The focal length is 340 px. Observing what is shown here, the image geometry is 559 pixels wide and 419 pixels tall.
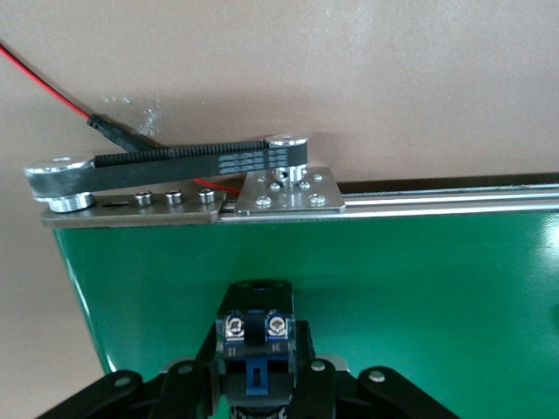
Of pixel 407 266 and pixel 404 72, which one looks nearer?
pixel 407 266

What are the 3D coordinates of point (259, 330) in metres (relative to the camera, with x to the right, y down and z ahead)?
(-0.008, 0.043, 0.123)

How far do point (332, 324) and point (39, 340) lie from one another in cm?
23.7

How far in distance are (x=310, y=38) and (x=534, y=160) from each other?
0.156m

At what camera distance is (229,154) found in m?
0.157

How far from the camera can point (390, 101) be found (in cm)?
19.2

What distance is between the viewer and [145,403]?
0.106m

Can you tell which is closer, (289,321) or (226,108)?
(289,321)

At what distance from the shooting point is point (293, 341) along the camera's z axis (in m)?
0.127

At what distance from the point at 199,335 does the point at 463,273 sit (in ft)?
0.435

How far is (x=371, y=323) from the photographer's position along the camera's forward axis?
6.64 inches

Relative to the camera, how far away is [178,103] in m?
0.192

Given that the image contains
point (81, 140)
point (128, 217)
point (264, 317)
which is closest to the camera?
point (264, 317)

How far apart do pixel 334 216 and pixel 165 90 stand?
12.1 centimetres

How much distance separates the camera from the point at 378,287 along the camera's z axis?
0.160 meters

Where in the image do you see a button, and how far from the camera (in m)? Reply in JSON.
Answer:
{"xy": [255, 336], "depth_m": 0.123}

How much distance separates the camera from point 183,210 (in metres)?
0.149

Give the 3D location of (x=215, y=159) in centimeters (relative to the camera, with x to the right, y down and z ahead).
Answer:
(-3.1, -2.5, 15.5)
